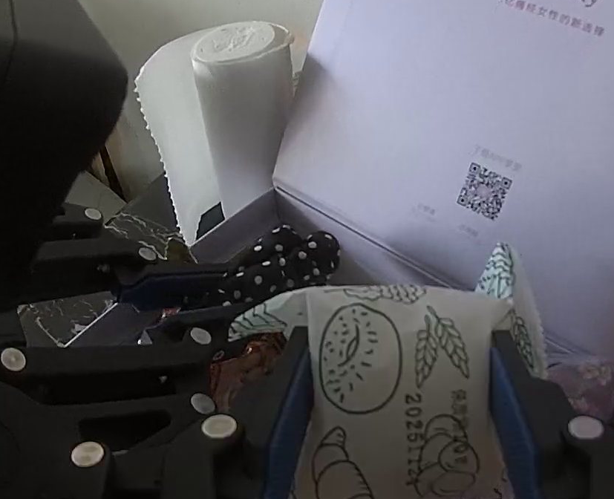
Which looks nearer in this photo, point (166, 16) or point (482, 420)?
point (482, 420)

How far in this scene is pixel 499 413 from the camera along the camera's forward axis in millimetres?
94

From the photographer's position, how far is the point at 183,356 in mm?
131

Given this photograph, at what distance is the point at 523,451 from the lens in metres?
0.072

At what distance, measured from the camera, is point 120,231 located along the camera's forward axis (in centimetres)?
32.8

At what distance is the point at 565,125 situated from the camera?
5.78 inches

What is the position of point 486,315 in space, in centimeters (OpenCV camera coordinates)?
(4.6, 1.8, 11.1)

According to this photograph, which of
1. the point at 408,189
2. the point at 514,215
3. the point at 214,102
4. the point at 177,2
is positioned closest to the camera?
the point at 514,215

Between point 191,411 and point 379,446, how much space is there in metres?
0.051

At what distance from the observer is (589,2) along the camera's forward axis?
129mm

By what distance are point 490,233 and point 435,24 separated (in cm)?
9.4

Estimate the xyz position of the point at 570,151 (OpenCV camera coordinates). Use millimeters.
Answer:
(98, -37, 148)

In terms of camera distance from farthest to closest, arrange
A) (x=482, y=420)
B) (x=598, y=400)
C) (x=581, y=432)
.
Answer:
(x=598, y=400) → (x=482, y=420) → (x=581, y=432)

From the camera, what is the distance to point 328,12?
0.208 m

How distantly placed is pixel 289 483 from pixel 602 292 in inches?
5.52

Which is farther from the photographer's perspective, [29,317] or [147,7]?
[147,7]

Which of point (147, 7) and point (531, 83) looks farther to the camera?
point (147, 7)

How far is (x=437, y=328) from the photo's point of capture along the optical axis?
10.7 cm

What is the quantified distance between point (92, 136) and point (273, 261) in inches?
5.26

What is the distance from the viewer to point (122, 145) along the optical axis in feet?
2.692

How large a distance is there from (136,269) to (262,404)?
0.091m

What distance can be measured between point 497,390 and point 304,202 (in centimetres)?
16.4

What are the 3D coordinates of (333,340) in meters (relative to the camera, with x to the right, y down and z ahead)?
(0.006, 0.022, 0.108)
